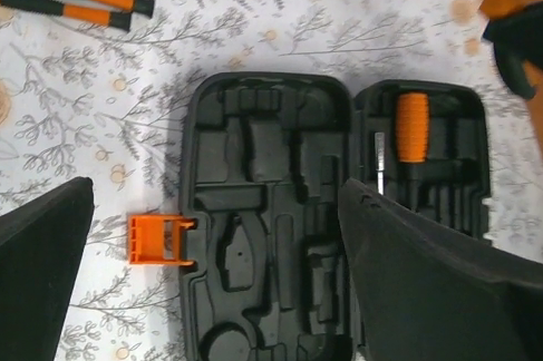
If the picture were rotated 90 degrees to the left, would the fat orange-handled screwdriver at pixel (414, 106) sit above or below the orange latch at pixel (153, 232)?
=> Above
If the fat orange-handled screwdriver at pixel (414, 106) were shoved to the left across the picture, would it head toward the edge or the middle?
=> The middle
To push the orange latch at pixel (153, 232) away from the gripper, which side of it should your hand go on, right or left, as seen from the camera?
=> Right
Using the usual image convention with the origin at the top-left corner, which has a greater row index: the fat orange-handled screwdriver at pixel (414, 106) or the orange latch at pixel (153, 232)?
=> The orange latch
